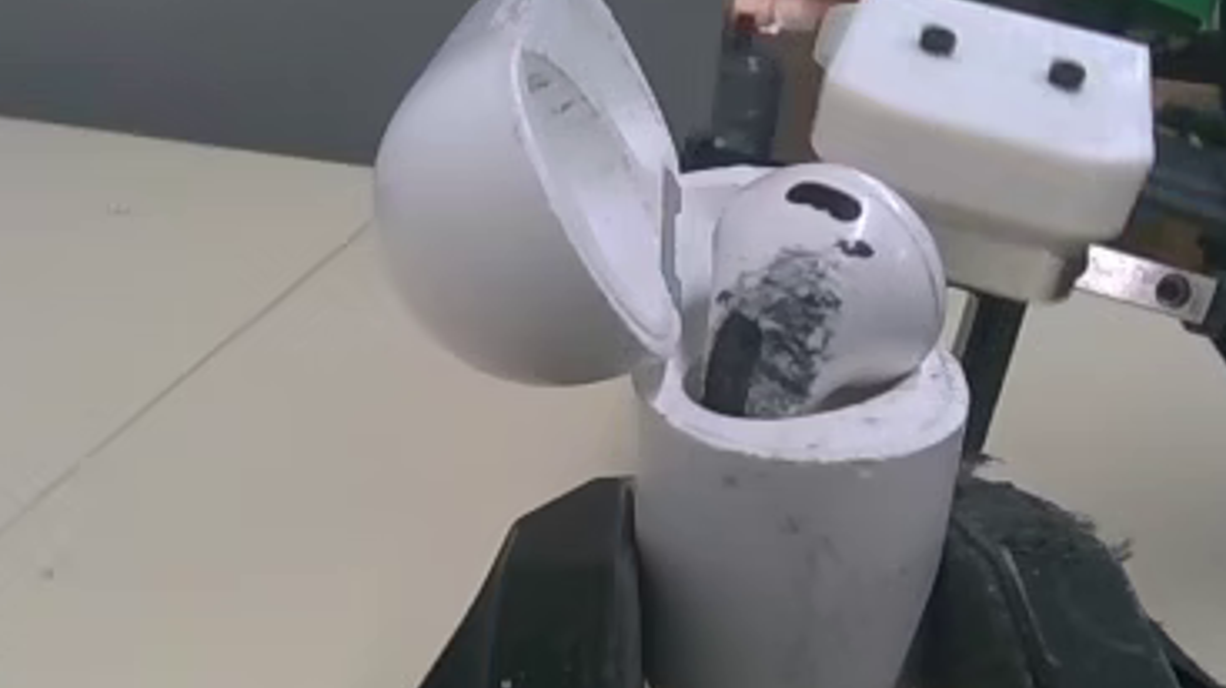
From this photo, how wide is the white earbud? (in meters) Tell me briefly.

0.014 metres, roughly.

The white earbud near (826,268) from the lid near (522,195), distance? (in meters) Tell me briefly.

0.019 metres

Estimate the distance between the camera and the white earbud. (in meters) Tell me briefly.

Somewhere near 0.077 metres.

